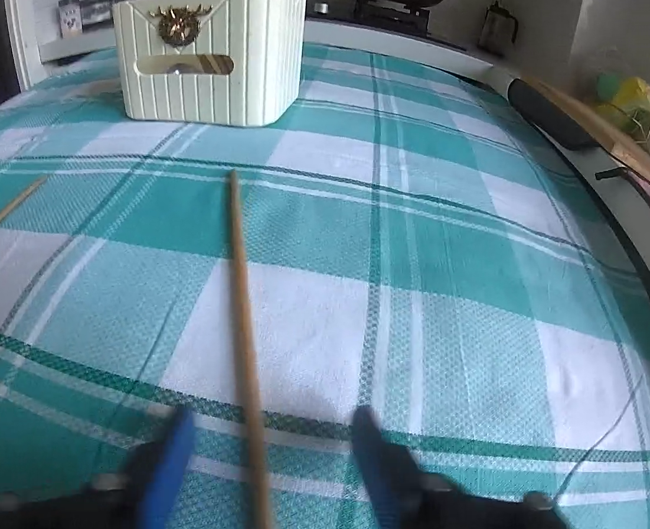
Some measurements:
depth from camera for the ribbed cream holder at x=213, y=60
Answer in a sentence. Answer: The picture puts the ribbed cream holder at x=213, y=60 at a depth of 26.0 centimeters.
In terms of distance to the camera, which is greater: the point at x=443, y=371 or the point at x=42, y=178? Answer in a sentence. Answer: Out of the point at x=443, y=371 and the point at x=42, y=178, the one further from the camera is the point at x=42, y=178.
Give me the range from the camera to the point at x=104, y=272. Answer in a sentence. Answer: The point at x=104, y=272 is at a depth of 15.9 centimeters.
